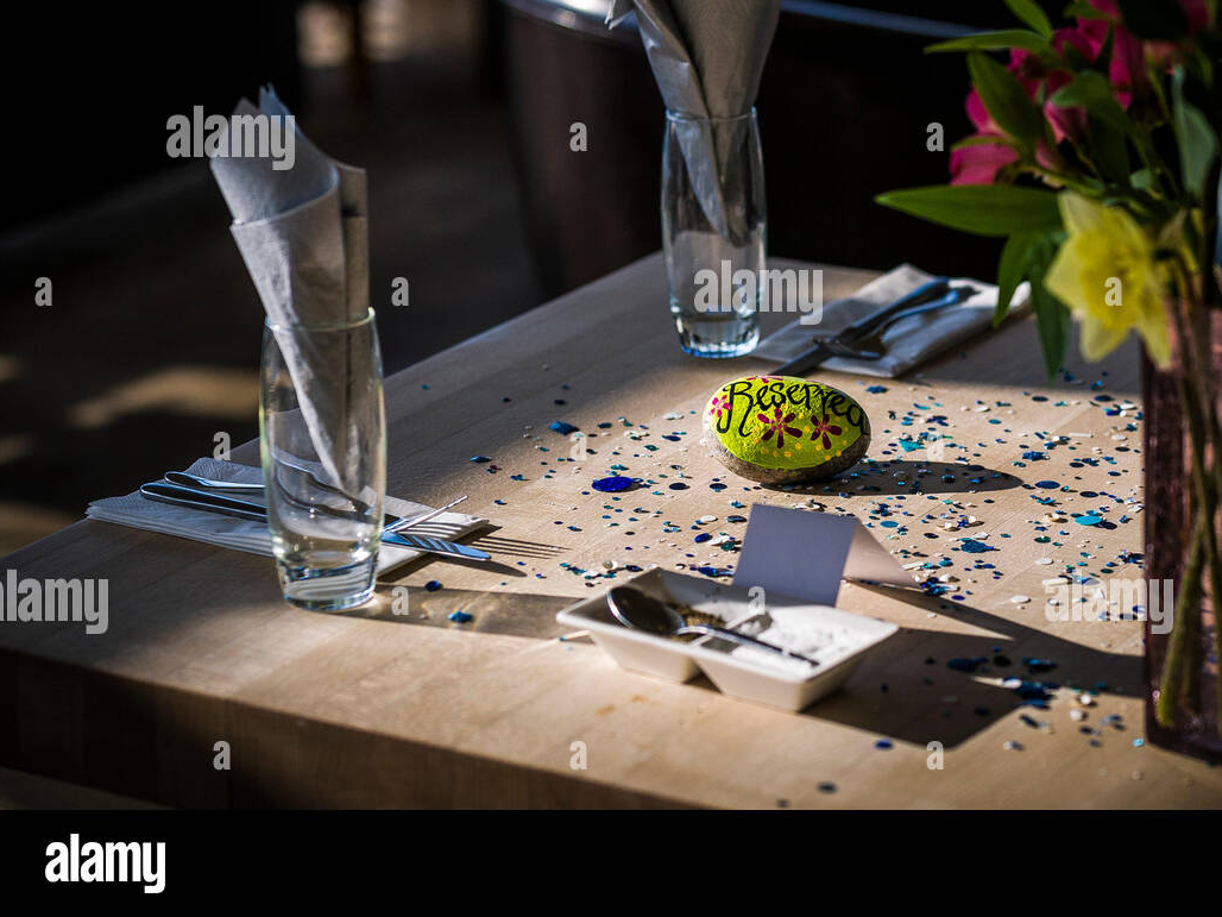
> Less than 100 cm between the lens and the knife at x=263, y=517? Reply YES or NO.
NO
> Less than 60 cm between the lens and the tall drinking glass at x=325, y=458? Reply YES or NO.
NO
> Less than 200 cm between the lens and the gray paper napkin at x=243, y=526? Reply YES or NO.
YES
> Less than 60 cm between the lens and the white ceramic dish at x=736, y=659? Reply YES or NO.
NO
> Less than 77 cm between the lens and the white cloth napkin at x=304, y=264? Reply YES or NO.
NO
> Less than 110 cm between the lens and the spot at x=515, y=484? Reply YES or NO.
NO
